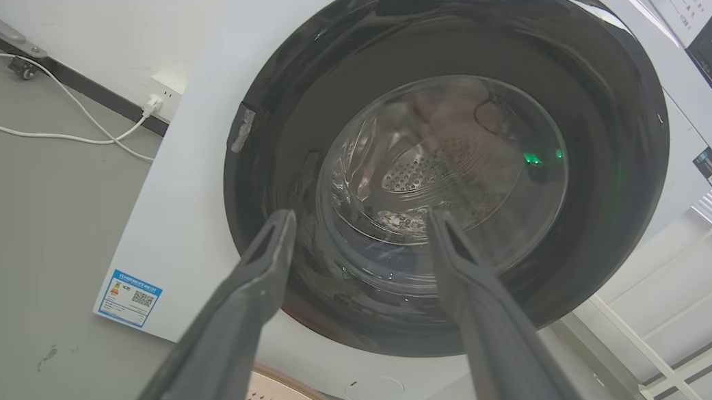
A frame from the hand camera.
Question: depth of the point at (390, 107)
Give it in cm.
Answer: 39

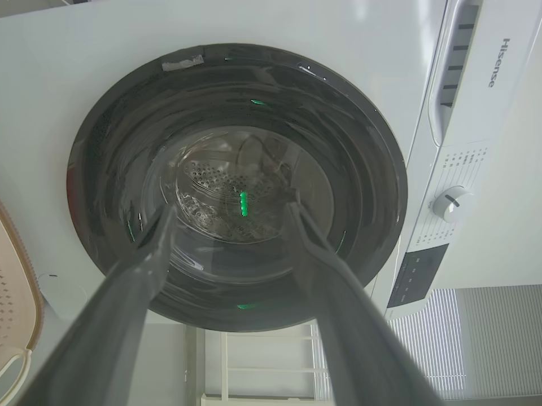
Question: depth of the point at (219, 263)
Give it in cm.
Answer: 54

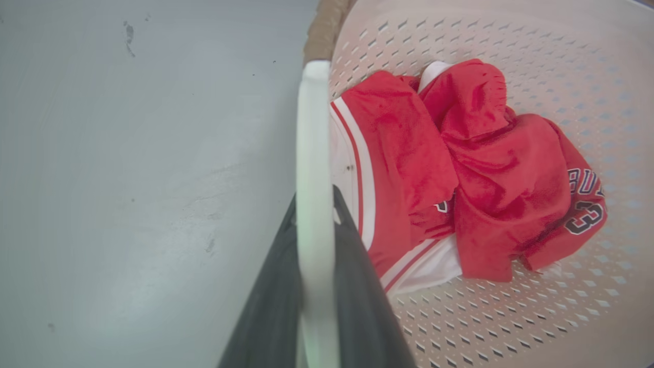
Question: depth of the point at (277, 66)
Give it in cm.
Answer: 22

